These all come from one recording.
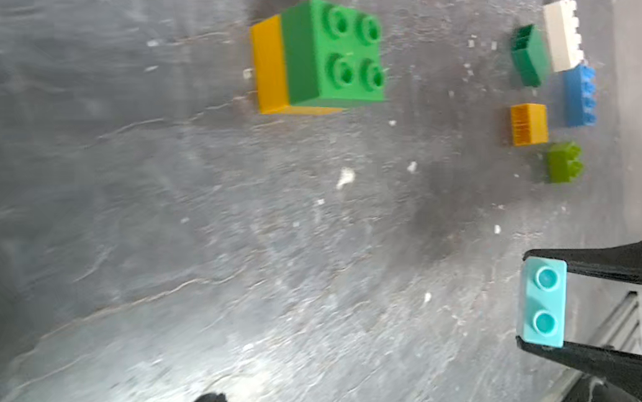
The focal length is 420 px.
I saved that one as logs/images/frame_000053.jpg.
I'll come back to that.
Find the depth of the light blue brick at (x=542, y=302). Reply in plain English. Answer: 15.6 cm or so.
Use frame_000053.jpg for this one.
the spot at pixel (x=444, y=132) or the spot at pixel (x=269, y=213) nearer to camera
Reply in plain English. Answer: The spot at pixel (x=269, y=213) is in front.
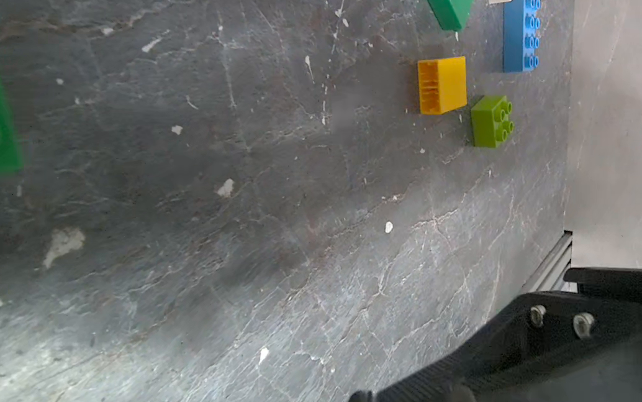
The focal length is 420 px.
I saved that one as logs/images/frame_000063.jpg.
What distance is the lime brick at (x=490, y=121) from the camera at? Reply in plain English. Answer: Around 30.5 cm.
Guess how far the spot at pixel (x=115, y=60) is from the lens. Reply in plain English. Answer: I'd estimate 14.0 cm.
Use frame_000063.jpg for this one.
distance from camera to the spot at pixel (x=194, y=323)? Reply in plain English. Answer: The camera is 16.9 cm from the spot at pixel (x=194, y=323).
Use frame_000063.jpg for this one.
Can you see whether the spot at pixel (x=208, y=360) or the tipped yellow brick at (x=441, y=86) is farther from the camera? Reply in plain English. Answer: The tipped yellow brick at (x=441, y=86) is farther.
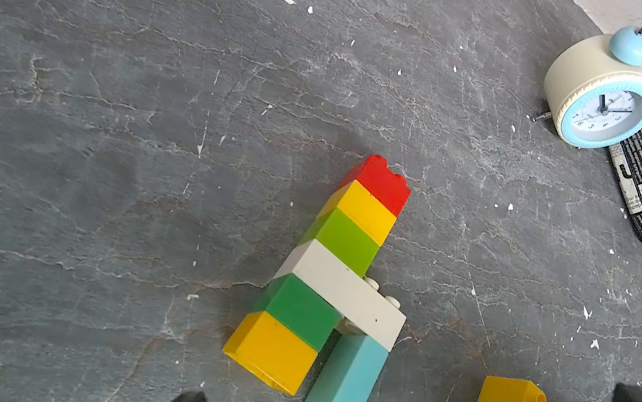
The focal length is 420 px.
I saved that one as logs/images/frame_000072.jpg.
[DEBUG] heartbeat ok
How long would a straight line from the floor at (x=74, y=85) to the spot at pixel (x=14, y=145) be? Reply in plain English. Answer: My estimate is 3.4 cm.
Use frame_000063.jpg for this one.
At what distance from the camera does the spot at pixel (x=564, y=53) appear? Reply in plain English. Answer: 49.8 cm.
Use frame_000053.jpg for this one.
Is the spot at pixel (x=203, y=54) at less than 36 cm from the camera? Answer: yep
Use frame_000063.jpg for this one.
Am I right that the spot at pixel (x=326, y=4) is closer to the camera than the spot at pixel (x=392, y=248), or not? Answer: yep
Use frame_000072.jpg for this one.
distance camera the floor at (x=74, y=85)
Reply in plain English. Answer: It's about 22.0 cm away.
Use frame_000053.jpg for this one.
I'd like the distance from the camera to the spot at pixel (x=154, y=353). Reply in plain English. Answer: Maybe 14.7 cm.
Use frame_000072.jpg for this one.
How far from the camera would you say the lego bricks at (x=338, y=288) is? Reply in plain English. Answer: 20.9 cm.
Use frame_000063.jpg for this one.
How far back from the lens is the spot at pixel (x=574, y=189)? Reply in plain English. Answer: 61.7 cm from the camera.
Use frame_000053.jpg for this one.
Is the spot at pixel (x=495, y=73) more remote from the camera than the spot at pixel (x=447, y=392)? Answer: yep
